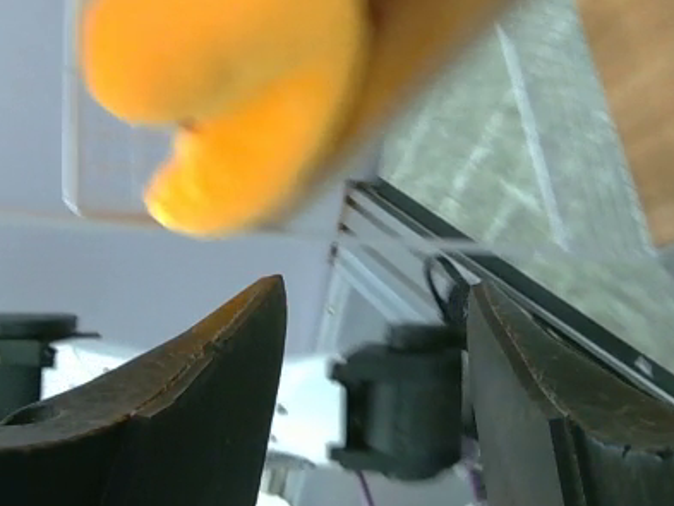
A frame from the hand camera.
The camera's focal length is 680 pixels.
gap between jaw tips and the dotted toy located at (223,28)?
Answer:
~67 mm
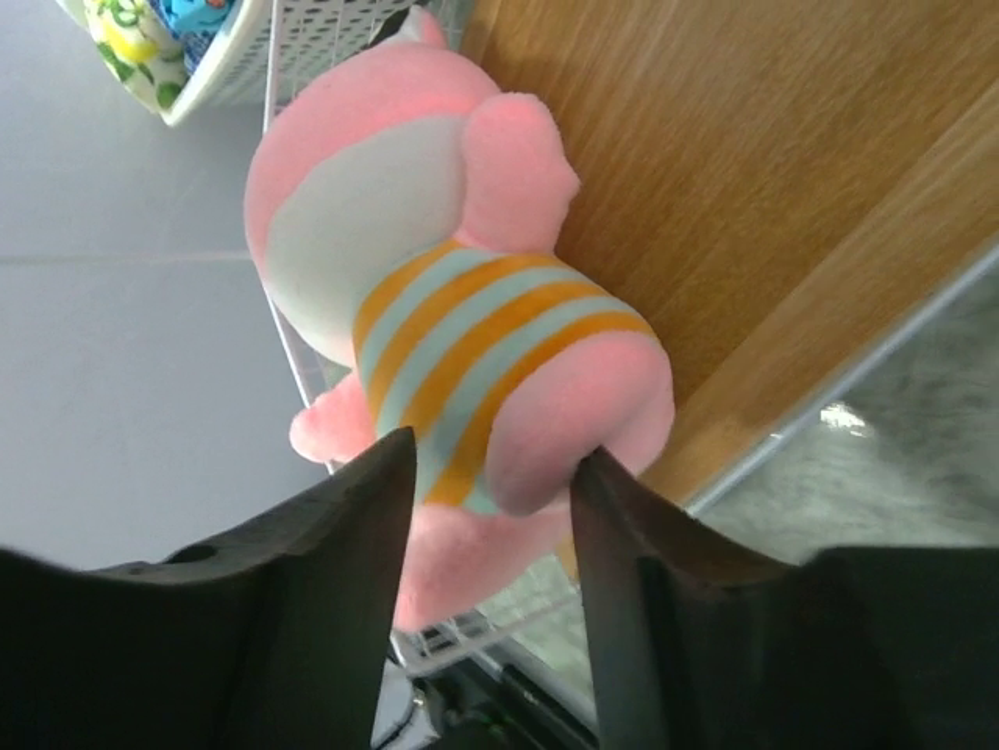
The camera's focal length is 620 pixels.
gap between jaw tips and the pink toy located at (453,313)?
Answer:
~35 mm
